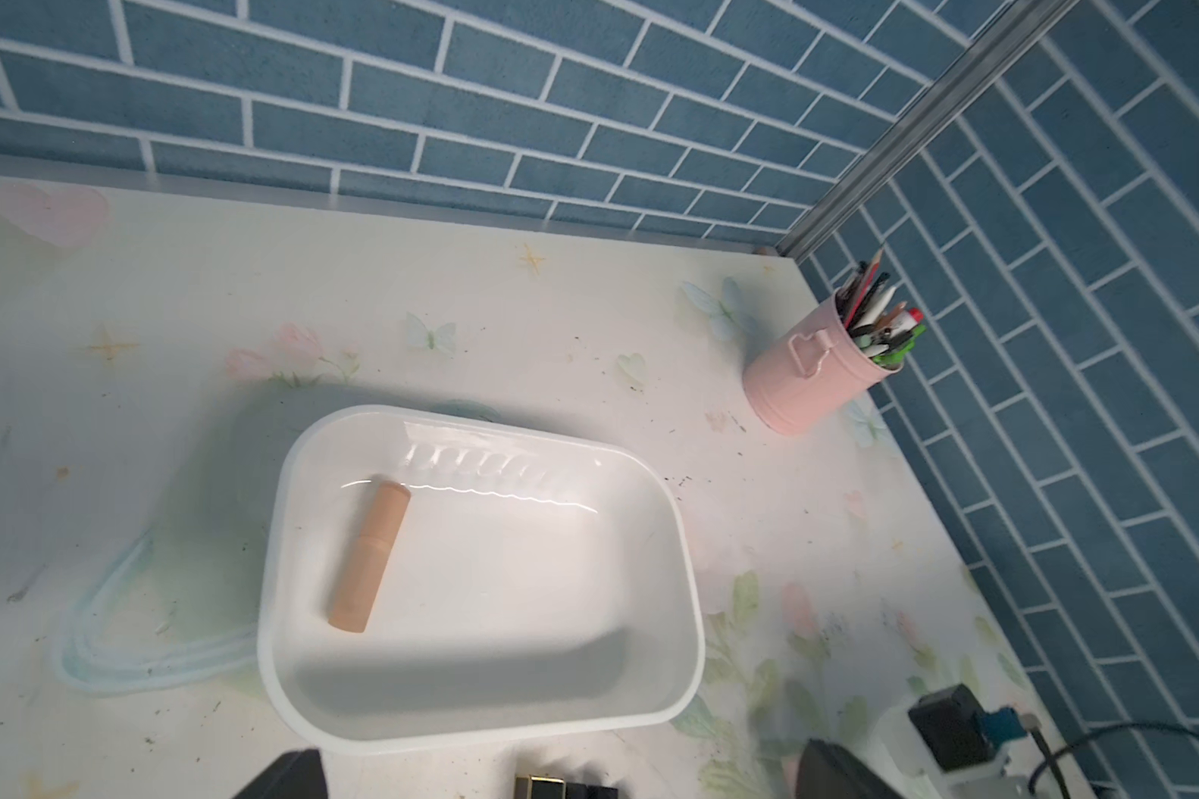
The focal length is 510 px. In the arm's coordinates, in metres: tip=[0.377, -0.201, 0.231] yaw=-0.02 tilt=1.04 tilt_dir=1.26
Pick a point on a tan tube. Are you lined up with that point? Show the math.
Tan tube: pixel (356, 591)
Where the gripper would land if lowered vertically: (374, 762)
Error right in the picture ≈ -0.026 m
Error up in the picture ≈ 0.080 m
Picture right, in the arm's axes = (cos(yaw), sin(yaw)) = (cos(-0.02), sin(-0.02)) = (1.000, -0.020)
Picture up, in the arm's axes = (-sin(yaw), cos(yaw)) = (0.020, 1.000)
Move = error right × picture right + error up × picture up = -0.026 × (1.000, -0.020) + 0.080 × (0.020, 1.000) = (-0.024, 0.081) m
Goal = tip + move = (0.377, -0.201) + (-0.024, 0.081) = (0.353, -0.120) m
Distance to move = √((-0.024)² + 0.081²) = 0.084 m
Lined up (within 0.02 m)? 0.084 ≥ 0.02, so no
